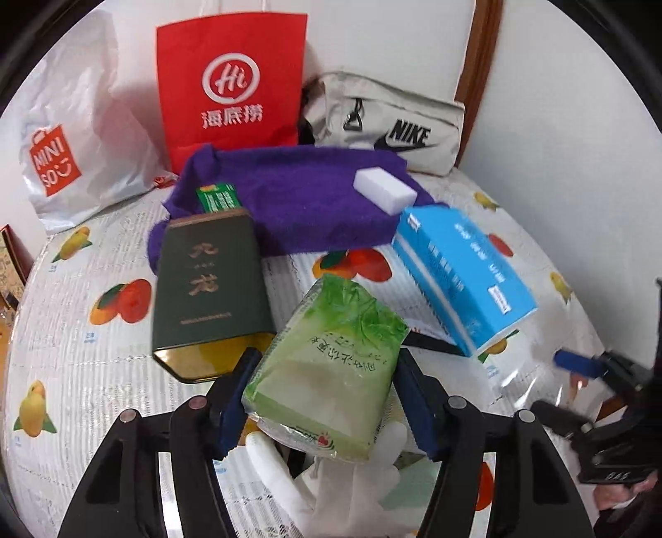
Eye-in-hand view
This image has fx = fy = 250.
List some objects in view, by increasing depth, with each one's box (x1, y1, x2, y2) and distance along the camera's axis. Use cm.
1. green packet: [242, 274, 409, 461], 8.5 cm
2. blue box: [392, 206, 537, 356], 18.7 cm
3. green packet: [196, 183, 242, 213], 29.8 cm
4. white sponge: [353, 167, 417, 216], 30.6 cm
5. purple towel: [148, 145, 434, 272], 32.0 cm
6. white Nike bag: [306, 72, 464, 176], 35.7 cm

